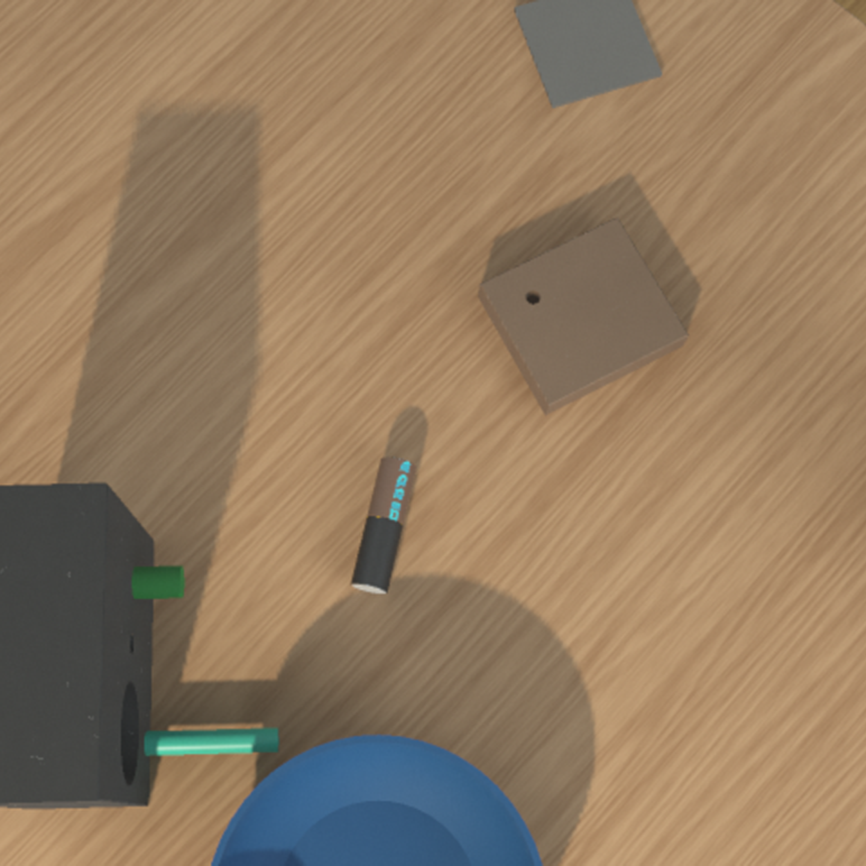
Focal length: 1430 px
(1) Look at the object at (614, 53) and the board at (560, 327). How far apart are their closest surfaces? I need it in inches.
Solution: 2.3 in
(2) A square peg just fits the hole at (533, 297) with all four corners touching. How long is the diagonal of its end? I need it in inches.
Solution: 0.2 in
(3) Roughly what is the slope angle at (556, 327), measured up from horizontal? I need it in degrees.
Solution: 0 deg
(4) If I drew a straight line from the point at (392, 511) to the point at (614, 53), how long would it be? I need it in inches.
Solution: 8.7 in
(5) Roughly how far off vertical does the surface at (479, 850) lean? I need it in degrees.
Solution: 48 deg
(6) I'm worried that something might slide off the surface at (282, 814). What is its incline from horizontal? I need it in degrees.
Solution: 51 deg
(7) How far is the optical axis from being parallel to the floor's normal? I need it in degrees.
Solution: 16 deg
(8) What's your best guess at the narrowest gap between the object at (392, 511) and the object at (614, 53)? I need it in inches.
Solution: 6.5 in
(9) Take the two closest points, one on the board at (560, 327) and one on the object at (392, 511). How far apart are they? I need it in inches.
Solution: 2.2 in
